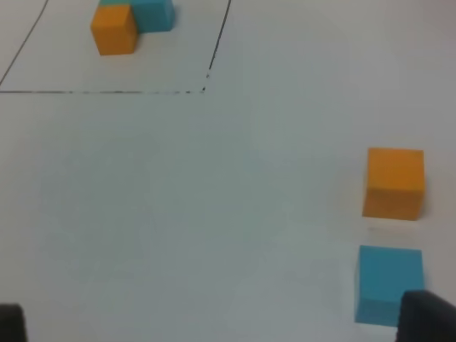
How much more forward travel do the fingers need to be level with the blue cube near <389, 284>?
About 178 millimeters
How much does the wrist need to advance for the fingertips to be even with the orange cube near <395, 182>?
About 239 millimeters
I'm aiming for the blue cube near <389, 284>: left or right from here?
Right
